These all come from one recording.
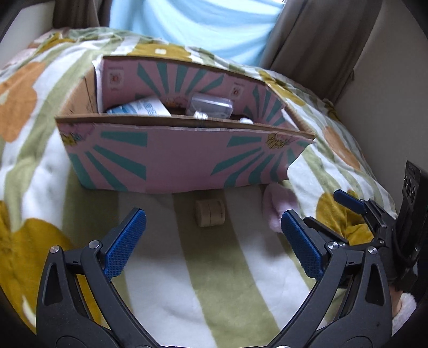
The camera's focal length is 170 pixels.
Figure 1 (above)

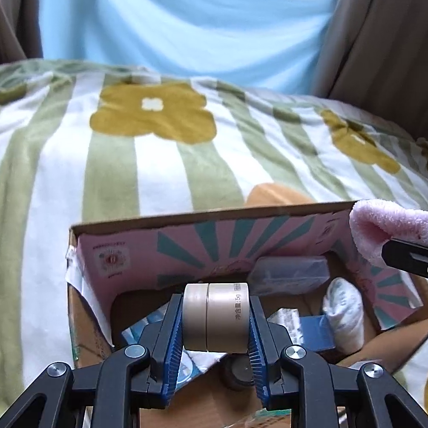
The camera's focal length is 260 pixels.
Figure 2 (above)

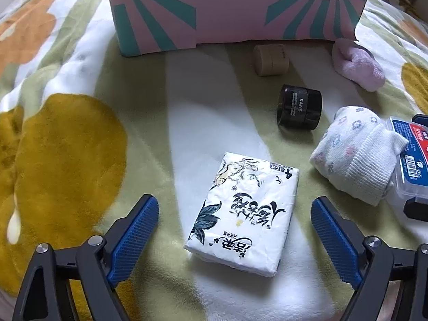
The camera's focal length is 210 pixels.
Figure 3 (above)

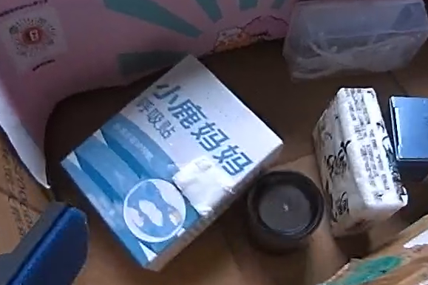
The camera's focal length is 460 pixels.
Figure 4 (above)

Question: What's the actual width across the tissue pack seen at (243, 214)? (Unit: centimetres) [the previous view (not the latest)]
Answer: 4.5 centimeters

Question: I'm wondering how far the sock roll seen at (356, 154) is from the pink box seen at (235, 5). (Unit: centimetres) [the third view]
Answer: 17.6 centimeters

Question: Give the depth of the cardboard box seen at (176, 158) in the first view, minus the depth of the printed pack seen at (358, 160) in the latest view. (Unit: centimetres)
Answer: -4.7 centimeters

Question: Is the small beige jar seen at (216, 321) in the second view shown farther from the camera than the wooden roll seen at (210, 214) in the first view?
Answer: No

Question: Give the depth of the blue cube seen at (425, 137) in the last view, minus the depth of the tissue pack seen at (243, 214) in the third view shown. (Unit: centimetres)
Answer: 12.5 centimeters

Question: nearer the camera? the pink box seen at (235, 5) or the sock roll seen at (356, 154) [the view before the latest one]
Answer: The sock roll

